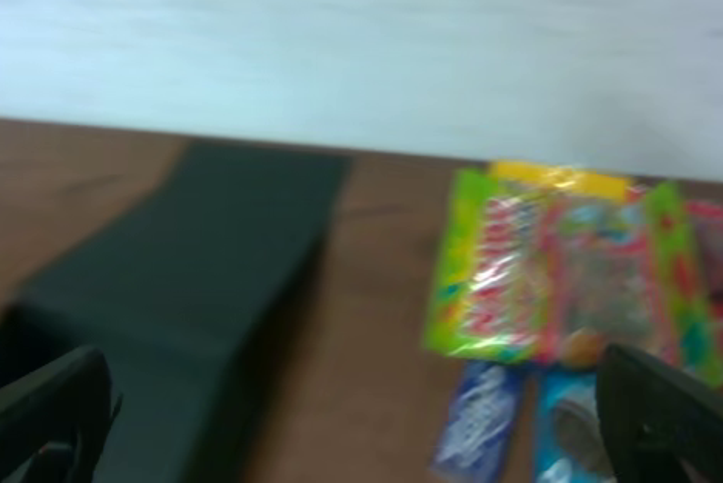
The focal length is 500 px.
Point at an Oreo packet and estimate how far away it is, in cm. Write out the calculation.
Location: (470, 449)
Edge pixels: (449, 413), (510, 431)
Apparent size = √((510 − 449)² + (431 − 413)²) = 64 px
Actual size ≈ 4.0 cm
Distance from the camera = focal length × actual size / apparent size = 500 × 4.0 / 64 = 31.2 cm
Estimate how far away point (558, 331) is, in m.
0.341
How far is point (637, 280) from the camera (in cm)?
37.2
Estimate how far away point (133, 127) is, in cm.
63.1
